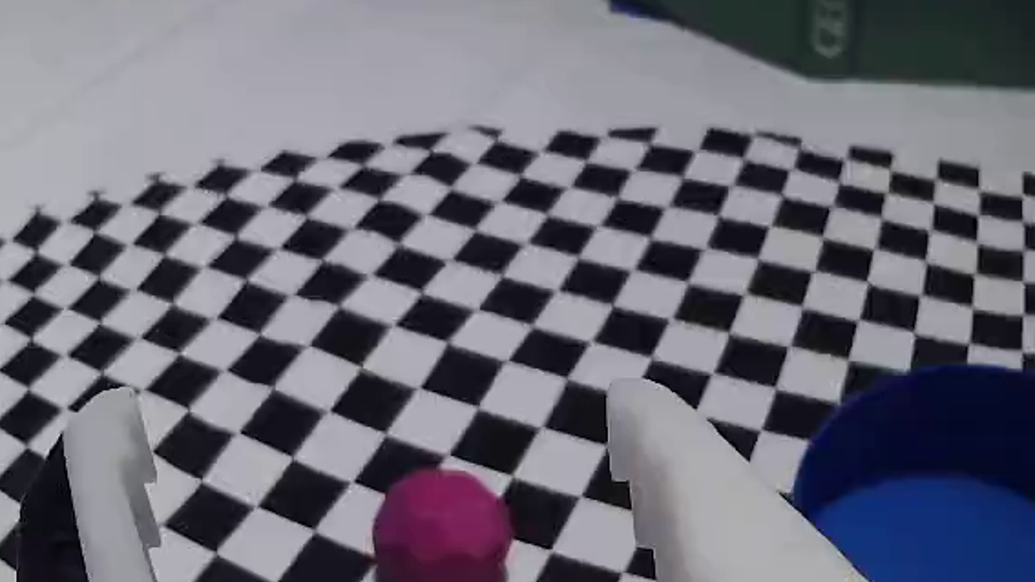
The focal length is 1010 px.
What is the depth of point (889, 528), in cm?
24.6
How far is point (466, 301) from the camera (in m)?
0.333
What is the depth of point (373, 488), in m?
0.269
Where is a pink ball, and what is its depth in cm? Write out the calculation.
Pixel: (440, 526)
Opposite edges: (375, 537), (512, 537)
Span in pixels = 512 - 375 = 137 px
Actual span ≈ 3.2 cm
Depth = focal length * actual span / span in pixels = 1010 * 3.2 / 137 = 23.6 cm
